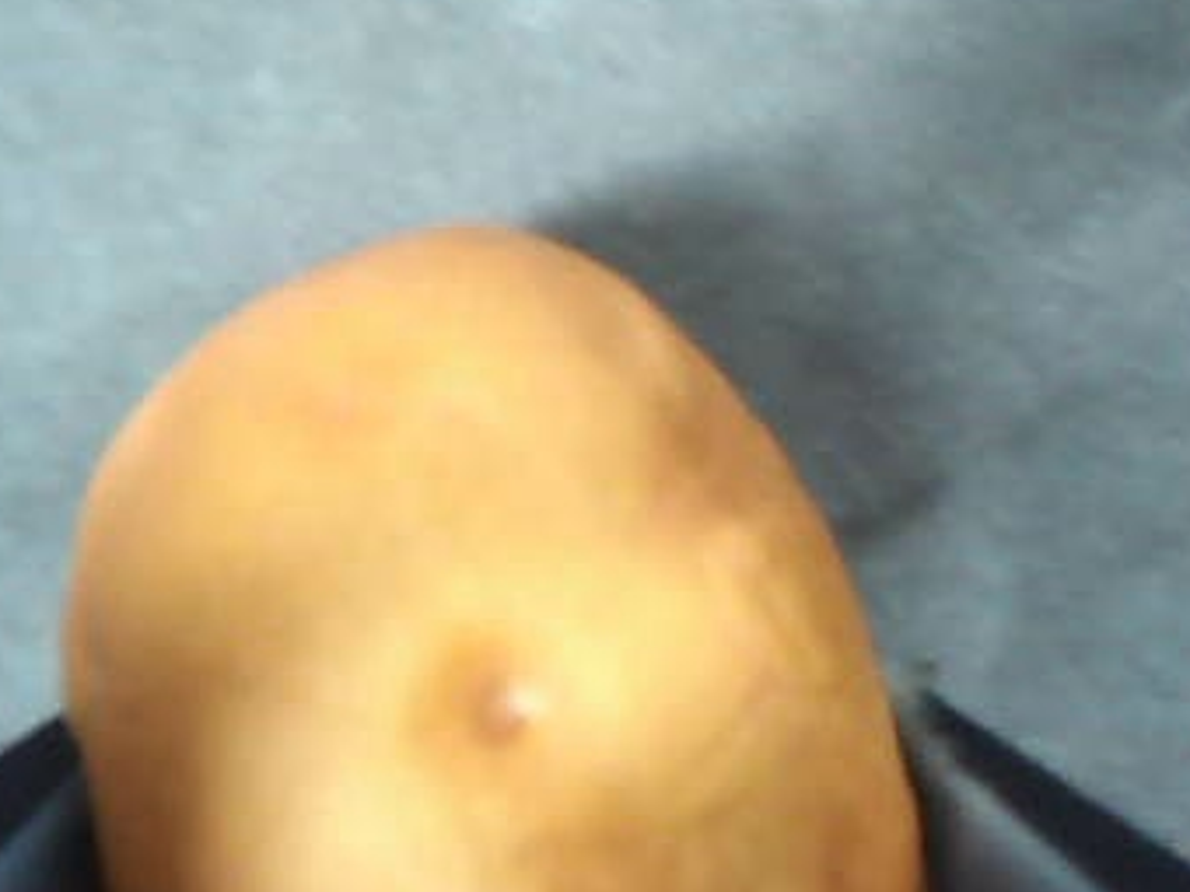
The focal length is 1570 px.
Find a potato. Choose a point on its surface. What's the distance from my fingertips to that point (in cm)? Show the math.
Where the fingertips would meet: pixel (534, 722), depth ≈ 13.4 cm
Potato: pixel (498, 788), depth ≈ 8.9 cm
Ahead = object depth - fingertip depth = 8.9 - 13.4 = -4.5 cm
Right of the fingertips ≈ -0.2 cm
Down from the fingertips ≈ -0.5 cm
Straight-line distance = √(ahead² + right² + down²) = √((-4.5)² + (-0.2)² + (-0.5)²) = 4.5 cm
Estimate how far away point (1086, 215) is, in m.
0.143
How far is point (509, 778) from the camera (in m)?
0.089
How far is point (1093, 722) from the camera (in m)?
0.146
